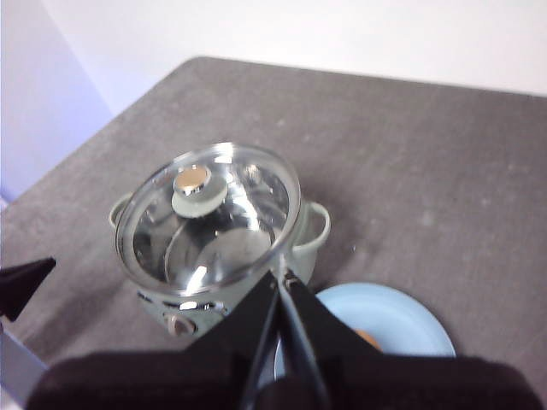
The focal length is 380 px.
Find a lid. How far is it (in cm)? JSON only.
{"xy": [179, 226], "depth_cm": 56.3}
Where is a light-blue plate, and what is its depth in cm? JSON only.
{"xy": [394, 318], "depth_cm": 47.3}
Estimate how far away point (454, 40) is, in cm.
69.9
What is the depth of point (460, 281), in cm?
49.2
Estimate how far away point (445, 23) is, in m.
0.686
